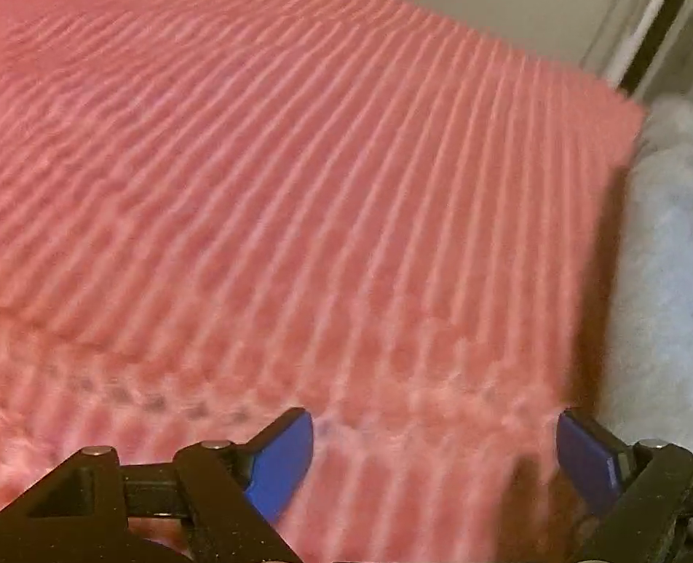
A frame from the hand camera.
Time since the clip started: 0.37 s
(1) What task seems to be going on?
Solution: The gripper seems to be reaching over a bed, perhaps to handle the bedding.
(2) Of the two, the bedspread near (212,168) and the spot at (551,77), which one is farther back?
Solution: the spot at (551,77)
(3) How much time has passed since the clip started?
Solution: 0.37 s have passed since the clip started.
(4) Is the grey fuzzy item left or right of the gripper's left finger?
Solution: Right
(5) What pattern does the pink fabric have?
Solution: It has lighter raised stripes running along it.
